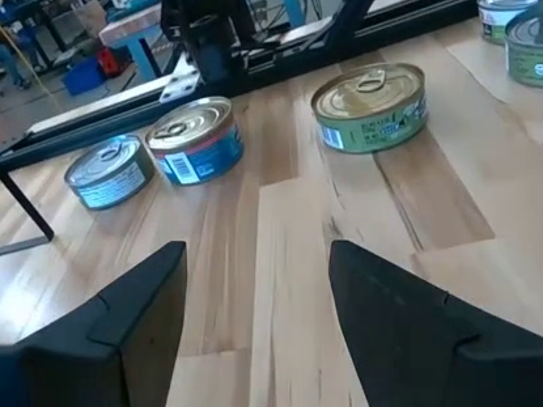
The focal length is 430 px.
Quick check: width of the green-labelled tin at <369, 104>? 77mm
